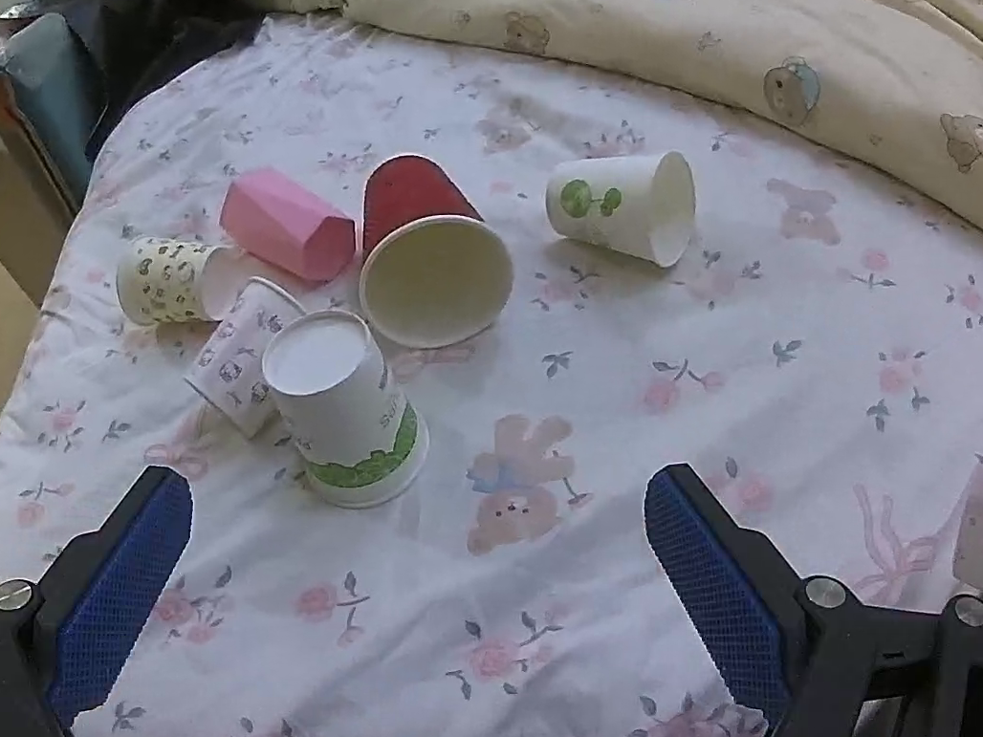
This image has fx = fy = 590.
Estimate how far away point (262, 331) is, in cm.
31.0
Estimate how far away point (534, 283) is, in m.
0.37
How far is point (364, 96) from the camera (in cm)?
61.6
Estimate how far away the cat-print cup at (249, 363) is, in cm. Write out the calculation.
Real size ≈ 7.3 cm
Endpoints: (219, 410), (292, 298)
Size in the image = √((292 − 219)² + (410 − 298)²) = 134 px
Distance = focal length × real size ÷ size in the image = 590 × 7.3 ÷ 134 = 32.1 cm
